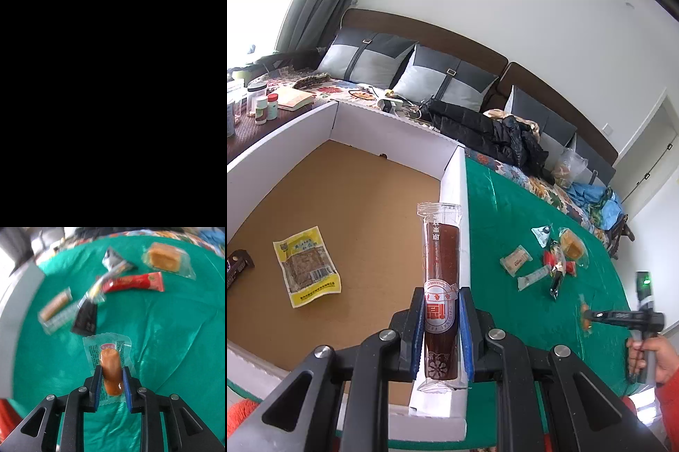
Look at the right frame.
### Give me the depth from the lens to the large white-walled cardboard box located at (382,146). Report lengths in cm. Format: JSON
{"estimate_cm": 45}

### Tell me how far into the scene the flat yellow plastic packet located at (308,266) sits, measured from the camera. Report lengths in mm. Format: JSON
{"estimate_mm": 222}

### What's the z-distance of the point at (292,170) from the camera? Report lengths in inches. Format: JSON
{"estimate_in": 12}

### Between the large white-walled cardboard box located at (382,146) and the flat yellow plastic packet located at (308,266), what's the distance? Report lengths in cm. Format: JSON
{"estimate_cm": 32}

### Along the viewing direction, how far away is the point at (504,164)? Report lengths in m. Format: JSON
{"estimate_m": 1.07}

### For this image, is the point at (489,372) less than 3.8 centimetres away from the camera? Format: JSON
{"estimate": false}

